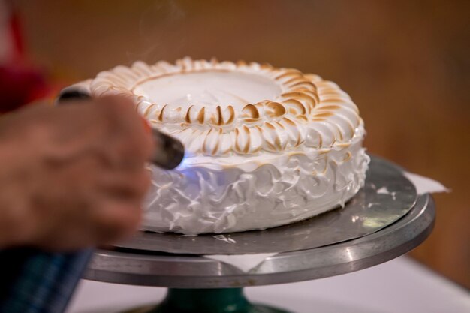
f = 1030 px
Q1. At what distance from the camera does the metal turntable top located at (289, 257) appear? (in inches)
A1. 30.0 in.

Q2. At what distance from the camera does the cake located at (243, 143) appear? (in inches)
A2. 32.0 in.

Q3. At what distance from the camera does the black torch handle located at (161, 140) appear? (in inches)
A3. 26.4 in.

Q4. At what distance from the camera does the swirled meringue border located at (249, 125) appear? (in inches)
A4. 33.1 in.

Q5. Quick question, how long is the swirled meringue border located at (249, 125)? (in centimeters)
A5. 22.5 cm.

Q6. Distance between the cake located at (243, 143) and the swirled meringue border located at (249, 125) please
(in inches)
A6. 1.2 in.

